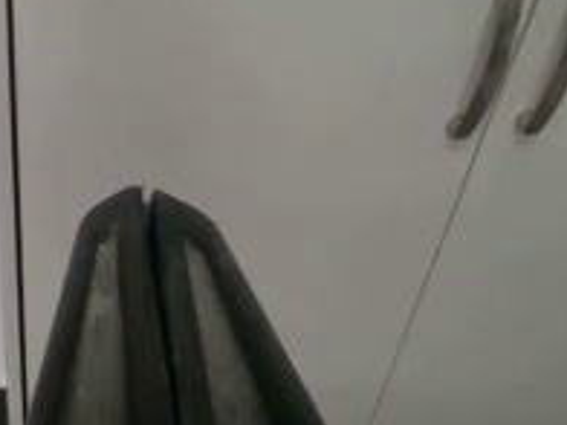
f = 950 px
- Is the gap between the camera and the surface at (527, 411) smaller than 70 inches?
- Yes
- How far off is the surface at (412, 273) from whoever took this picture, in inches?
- 24.7 inches
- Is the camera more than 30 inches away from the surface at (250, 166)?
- No
